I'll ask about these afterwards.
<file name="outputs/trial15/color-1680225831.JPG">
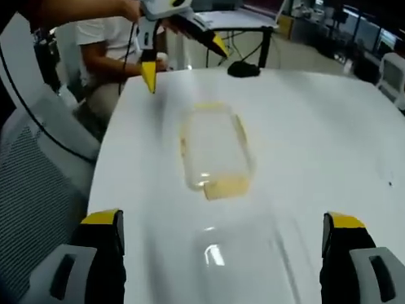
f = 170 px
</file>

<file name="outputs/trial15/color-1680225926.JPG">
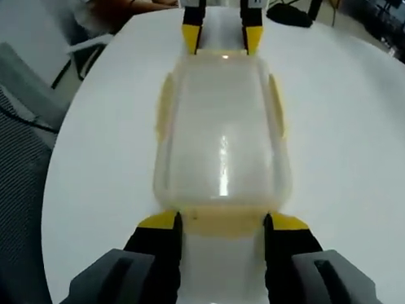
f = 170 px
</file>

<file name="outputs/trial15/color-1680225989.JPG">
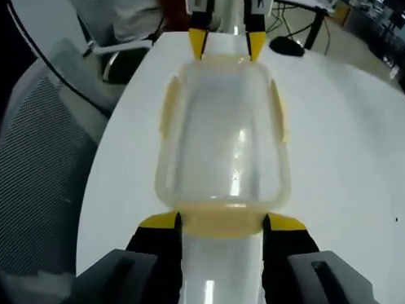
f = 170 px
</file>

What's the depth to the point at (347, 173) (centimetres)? 21.5 centimetres
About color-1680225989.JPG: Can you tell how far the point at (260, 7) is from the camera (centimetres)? 13.5 centimetres
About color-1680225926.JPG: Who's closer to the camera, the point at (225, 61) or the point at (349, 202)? the point at (349, 202)
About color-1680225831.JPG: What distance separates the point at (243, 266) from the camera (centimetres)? 17.2 centimetres
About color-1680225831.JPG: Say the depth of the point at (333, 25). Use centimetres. 245.3 centimetres
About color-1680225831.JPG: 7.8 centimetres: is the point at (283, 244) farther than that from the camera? yes
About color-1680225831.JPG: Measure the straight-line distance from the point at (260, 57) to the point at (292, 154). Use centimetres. 59.5 centimetres
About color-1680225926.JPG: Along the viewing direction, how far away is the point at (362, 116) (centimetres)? 14.6 centimetres
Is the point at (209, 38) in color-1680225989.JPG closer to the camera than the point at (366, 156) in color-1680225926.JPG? no
